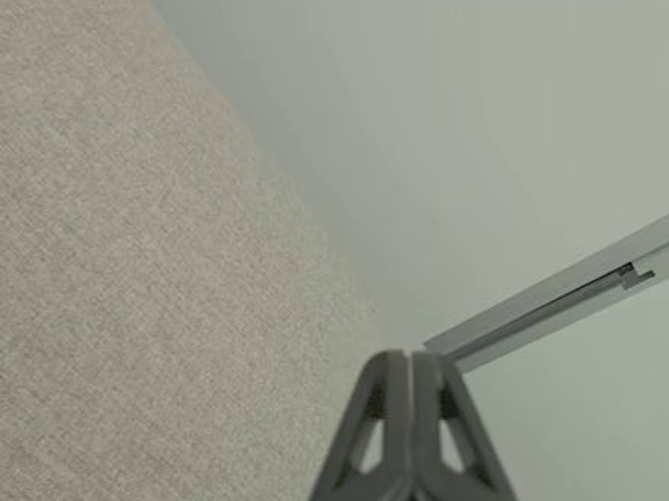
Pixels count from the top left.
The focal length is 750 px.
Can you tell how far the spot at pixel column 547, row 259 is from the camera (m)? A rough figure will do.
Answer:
0.74 m
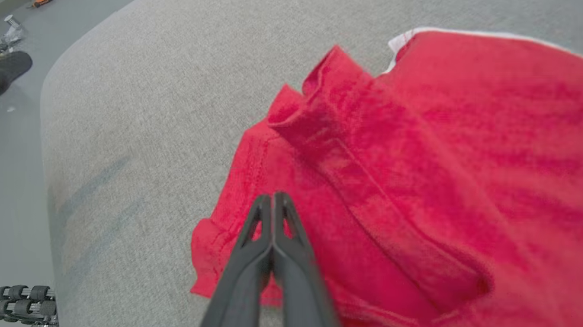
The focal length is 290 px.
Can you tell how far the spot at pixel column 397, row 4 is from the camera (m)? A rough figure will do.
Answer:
0.23 m
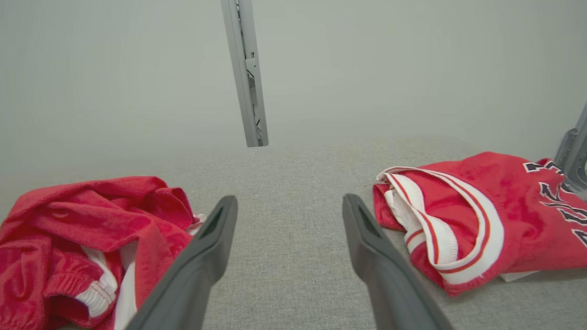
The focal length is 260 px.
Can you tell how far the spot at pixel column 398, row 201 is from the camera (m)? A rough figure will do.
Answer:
0.25 m
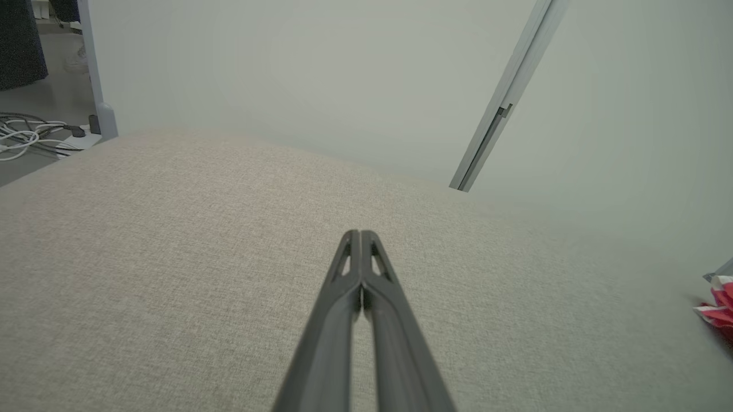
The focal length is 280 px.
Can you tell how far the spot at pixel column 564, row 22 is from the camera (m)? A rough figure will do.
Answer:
0.59 m
